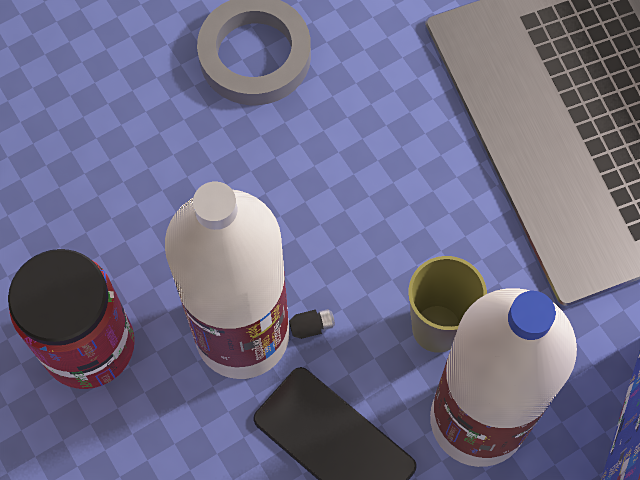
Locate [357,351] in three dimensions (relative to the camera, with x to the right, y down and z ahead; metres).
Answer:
(0.035, 0.103, 1.134)

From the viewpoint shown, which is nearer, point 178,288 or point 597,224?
point 178,288

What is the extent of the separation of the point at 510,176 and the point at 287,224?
22.0cm

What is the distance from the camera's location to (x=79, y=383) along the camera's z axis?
1098mm

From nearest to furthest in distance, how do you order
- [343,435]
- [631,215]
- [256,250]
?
[256,250], [343,435], [631,215]

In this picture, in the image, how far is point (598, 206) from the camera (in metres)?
1.17

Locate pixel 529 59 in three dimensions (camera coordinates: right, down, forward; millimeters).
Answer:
(211, -181, 1232)

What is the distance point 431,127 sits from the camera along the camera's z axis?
3.997 feet

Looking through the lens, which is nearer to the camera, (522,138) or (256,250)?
(256,250)

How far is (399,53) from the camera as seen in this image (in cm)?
124.9

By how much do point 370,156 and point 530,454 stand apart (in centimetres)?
32.6

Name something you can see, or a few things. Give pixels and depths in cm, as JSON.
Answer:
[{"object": "bottle", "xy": [230, 279], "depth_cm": 89.8}, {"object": "jar", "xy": [71, 318], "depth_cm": 99.4}]

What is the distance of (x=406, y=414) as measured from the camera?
1113 millimetres

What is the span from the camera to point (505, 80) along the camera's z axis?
4.015 feet

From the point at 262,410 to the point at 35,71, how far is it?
16.70 inches

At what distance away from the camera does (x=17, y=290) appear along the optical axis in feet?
3.29

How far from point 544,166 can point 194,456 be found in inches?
17.05

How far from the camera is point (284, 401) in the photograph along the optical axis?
1.11 m
